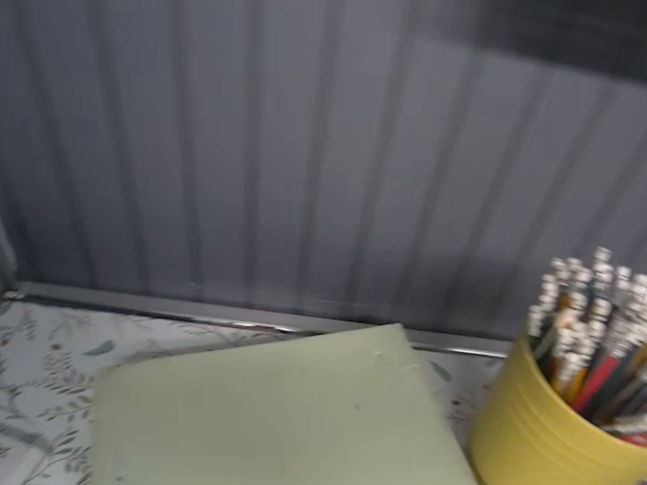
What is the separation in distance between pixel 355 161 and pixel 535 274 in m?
0.233

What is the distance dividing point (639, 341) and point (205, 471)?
0.296 m

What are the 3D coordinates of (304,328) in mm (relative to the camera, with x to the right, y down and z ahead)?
(-20, 92, 490)

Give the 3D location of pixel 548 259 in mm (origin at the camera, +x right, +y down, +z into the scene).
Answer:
(241, 19, 460)

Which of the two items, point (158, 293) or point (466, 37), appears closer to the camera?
point (466, 37)

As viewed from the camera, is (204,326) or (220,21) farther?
(204,326)

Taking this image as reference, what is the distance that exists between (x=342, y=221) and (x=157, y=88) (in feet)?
0.629

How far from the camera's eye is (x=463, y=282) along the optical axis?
48.2 centimetres

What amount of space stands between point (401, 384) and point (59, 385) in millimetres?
299

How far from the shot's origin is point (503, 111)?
0.379m

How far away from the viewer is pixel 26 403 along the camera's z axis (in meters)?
0.371

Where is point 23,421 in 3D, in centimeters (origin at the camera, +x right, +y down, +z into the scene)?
(-24.2, 13.8, 35.9)

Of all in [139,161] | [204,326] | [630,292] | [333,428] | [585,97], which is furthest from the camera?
[204,326]

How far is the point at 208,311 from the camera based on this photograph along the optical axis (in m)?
0.493

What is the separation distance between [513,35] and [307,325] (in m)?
0.321

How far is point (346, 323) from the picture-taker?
20.07 inches

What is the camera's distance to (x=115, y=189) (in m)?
0.439

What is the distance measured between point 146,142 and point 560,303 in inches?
13.94

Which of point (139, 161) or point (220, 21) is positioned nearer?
point (220, 21)

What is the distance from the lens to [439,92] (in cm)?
37.4

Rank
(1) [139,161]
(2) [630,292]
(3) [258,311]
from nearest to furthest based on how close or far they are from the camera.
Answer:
1. (2) [630,292]
2. (1) [139,161]
3. (3) [258,311]

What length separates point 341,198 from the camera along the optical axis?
17.01 inches

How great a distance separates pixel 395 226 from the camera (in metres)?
0.447
